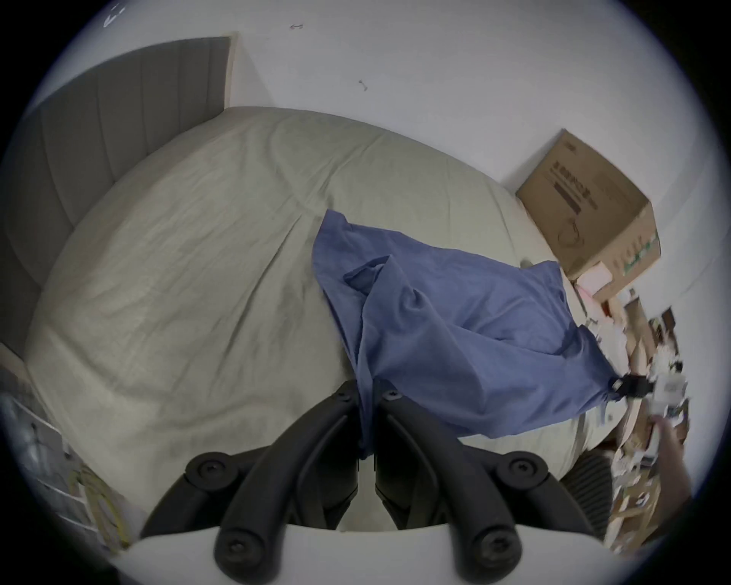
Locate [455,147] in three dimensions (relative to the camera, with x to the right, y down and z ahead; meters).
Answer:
(0.413, -0.672, 0.792)

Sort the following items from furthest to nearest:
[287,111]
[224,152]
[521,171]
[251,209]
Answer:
1. [521,171]
2. [287,111]
3. [224,152]
4. [251,209]

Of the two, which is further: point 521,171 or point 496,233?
point 521,171

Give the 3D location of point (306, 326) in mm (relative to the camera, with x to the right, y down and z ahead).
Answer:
(-67, 37, 235)

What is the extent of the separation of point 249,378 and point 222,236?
0.202 meters

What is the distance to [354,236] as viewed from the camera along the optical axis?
0.271 m

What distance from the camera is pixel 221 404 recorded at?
0.542ft

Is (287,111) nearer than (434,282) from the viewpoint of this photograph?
No

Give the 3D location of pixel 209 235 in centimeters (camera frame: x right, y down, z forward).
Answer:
(-22.7, -8.4, 25.4)

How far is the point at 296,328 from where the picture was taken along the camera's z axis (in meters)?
0.230

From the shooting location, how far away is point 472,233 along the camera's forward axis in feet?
1.498

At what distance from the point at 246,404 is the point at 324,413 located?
154 millimetres

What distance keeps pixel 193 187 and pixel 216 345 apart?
1.049 ft

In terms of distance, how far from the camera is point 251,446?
15.4 centimetres

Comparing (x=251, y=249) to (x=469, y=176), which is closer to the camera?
(x=251, y=249)

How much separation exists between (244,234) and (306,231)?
0.093m

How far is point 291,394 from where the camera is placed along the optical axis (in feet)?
0.636

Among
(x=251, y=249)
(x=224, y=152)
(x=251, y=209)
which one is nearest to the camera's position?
(x=251, y=249)

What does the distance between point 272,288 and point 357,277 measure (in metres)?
0.106

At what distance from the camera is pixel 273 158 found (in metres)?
0.397

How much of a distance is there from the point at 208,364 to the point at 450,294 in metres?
0.294

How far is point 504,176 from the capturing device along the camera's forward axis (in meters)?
0.866

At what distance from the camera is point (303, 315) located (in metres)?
0.241
